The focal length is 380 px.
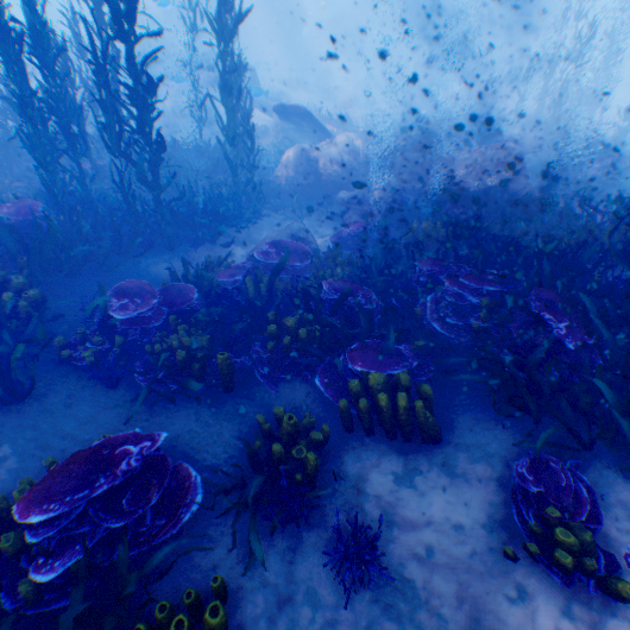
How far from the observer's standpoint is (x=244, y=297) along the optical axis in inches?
292

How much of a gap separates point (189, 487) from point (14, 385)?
3386 millimetres

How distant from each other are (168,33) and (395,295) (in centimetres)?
3397

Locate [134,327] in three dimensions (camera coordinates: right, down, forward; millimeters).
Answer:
(-3088, 225, 6589)

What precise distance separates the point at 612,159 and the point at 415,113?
17736 mm

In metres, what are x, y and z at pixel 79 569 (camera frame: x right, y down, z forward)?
(-1.98, 2.15, 3.18)

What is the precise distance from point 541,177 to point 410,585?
1849cm

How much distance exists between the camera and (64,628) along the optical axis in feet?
8.60

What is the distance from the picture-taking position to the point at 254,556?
3.55 metres

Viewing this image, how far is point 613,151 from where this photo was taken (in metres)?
18.5

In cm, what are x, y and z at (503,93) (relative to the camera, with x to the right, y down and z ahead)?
(1445, -1694, 2927)

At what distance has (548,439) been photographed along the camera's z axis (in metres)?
4.03

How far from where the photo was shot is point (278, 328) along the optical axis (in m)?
6.55

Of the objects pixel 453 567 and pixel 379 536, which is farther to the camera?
pixel 379 536

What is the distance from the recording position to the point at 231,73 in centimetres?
973

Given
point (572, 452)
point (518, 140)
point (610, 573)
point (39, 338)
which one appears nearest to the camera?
point (610, 573)

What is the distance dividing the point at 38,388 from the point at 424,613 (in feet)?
18.6

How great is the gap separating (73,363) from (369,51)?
60374 millimetres

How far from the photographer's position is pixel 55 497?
304 centimetres

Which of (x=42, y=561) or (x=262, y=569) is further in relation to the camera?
(x=262, y=569)

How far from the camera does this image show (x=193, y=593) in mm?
3067

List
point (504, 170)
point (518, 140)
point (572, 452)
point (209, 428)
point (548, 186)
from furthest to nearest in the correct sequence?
point (548, 186) → point (518, 140) → point (504, 170) → point (209, 428) → point (572, 452)
